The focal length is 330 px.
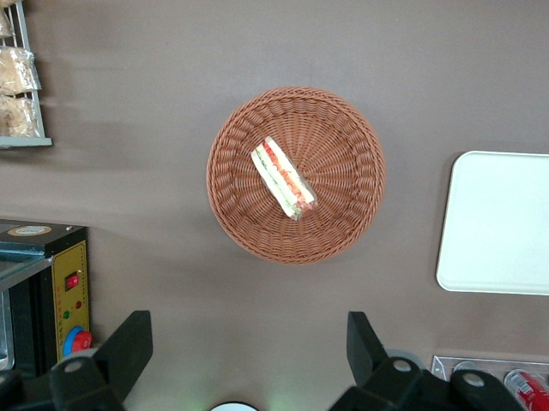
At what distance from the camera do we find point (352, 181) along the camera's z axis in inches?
22.95

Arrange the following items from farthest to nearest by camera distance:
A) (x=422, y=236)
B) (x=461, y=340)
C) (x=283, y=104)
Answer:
(x=461, y=340) → (x=422, y=236) → (x=283, y=104)

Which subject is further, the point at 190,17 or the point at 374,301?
the point at 374,301

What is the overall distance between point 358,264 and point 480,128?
320 millimetres

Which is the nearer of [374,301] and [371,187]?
[371,187]

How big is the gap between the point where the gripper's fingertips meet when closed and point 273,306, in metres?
0.51

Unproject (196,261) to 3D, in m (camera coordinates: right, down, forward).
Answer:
(-0.154, 0.099, 0.634)

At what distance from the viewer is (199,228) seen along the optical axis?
2.037ft

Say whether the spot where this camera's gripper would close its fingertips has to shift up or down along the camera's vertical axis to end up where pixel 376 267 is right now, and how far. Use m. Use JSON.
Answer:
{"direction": "down", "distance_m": 0.057}

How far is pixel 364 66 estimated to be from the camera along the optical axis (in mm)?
558

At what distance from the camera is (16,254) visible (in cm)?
50.2

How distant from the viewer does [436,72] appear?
21.97 inches

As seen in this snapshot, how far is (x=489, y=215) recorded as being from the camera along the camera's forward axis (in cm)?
60.4

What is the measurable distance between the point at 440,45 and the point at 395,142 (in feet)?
0.56

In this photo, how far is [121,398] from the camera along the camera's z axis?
118 millimetres

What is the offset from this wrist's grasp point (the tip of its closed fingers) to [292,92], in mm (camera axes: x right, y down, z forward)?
(36, -235, 353)

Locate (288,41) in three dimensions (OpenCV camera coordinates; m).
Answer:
(0.020, -0.282, 0.553)

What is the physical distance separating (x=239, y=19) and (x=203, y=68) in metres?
0.10

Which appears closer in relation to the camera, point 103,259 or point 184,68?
point 184,68

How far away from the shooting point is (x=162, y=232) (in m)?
0.62

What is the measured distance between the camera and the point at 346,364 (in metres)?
0.67

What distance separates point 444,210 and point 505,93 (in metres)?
0.22

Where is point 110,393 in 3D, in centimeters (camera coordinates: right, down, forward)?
(-4.3, 4.8, 8.6)

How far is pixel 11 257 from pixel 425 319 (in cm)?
72.5

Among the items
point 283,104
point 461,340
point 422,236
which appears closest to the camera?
point 283,104

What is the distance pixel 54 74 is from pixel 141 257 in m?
0.35

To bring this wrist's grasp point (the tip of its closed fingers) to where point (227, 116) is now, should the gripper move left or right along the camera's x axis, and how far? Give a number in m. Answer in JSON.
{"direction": "left", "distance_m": 0.073}
